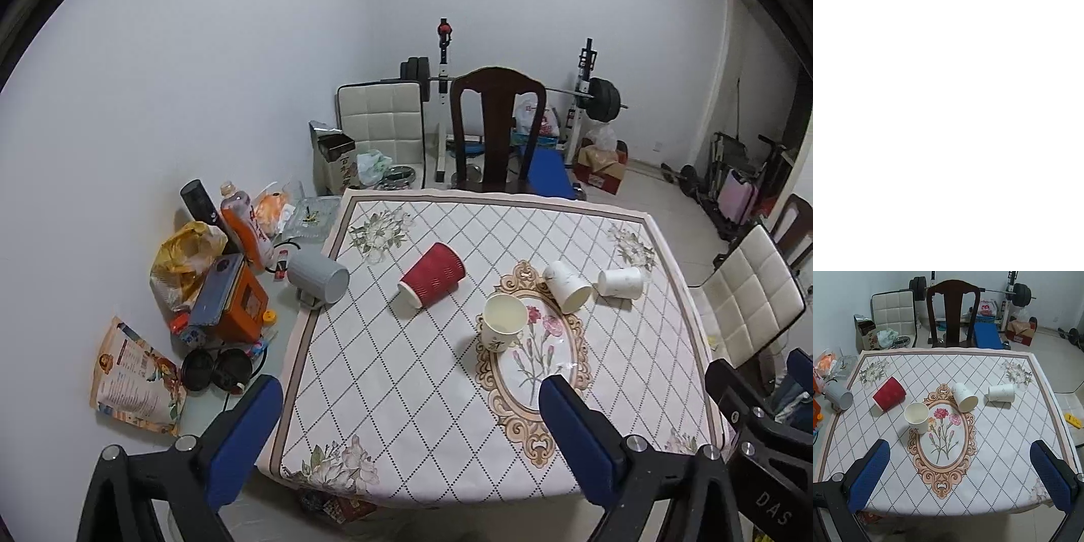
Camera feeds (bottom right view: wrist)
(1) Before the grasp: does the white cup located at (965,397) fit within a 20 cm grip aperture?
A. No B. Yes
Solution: B.
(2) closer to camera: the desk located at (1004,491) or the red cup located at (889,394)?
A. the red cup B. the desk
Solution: B.
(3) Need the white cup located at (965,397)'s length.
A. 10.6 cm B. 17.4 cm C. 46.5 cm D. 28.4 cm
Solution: A.
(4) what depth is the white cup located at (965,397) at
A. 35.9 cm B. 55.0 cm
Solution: B.
